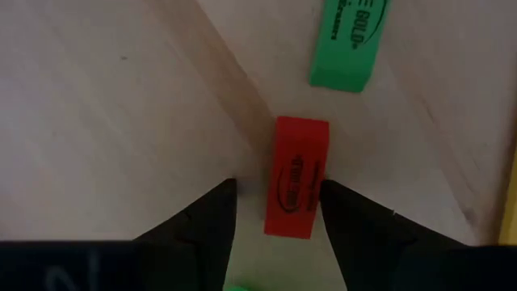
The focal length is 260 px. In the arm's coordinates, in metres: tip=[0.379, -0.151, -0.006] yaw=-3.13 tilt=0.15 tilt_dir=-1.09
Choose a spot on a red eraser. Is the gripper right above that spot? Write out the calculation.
Red eraser: pixel (298, 190)
Going straight down, the gripper lands at: (284, 193)
Error right in the picture ≈ 0.005 m
Error up in the picture ≈ 0.005 m
Picture right, in the arm's axes = (cos(yaw), sin(yaw)) = (cos(-3.13), sin(-3.13)) = (-1.000, -0.012)
Picture up, in the arm's axes = (-sin(yaw), cos(yaw)) = (0.012, -1.000)
Move = error right · picture right + error up · picture up = 0.005 · (-1.000, -0.012) + 0.005 · (0.012, -1.000) = (-0.005, -0.005) m
New position = tip + move = (0.379, -0.151) + (-0.005, -0.005) = (0.374, -0.156) m
Distance to move = √((-0.005)² + (-0.005)²) = 0.007 m
Lined up (within 0.02 m)? 0.007 < 0.02, so yes
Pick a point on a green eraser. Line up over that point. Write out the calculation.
Green eraser: pixel (346, 44)
Going straight down, the gripper lands at: (284, 193)
Error right in the picture ≈ 0.019 m
Error up in the picture ≈ 0.057 m
Picture right, in the arm's axes = (cos(yaw), sin(yaw)) = (cos(-3.13), sin(-3.13)) = (-1.000, -0.012)
Picture up, in the arm's axes = (-sin(yaw), cos(yaw)) = (0.012, -1.000)
Move = error right · picture right + error up · picture up = 0.019 · (-1.000, -0.012) + 0.057 · (0.012, -1.000) = (-0.018, -0.057) m
New position = tip + move = (0.379, -0.151) + (-0.018, -0.057) = (0.361, -0.208) m
Distance to move = √((-0.018)² + (-0.057)²) = 0.060 m
Lined up to begin with (within 0.02 m)? 0.060 ≥ 0.02, so no
